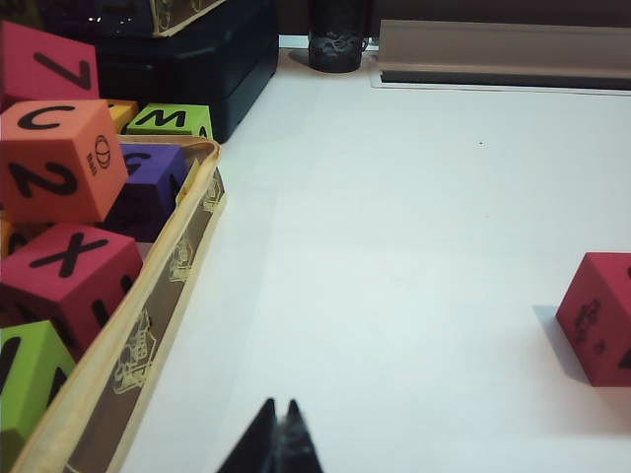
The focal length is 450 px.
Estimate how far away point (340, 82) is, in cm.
59.2
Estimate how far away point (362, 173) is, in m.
0.40
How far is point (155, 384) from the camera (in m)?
0.23
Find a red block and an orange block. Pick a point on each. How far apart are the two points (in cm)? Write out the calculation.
Red block: at (595, 310), depth ≈ 23.4 cm
Orange block: at (62, 163), depth ≈ 22.6 cm
Difference across the image ≈ 28.3 cm
Depth difference = 23.4 − 22.6 = 0.8 cm
Distance = √(difference across the image² + depth difference²) = √(28.3² + 0.8²) = 28.3 cm
